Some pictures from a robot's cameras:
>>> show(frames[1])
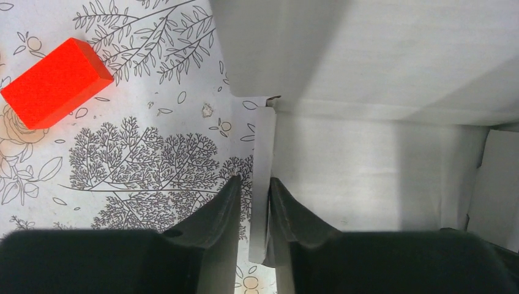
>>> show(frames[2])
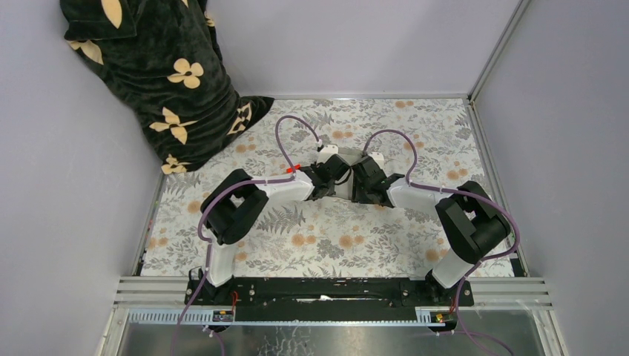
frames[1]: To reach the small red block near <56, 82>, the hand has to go left.
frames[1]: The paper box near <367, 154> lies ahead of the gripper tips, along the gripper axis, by 12 millimetres.
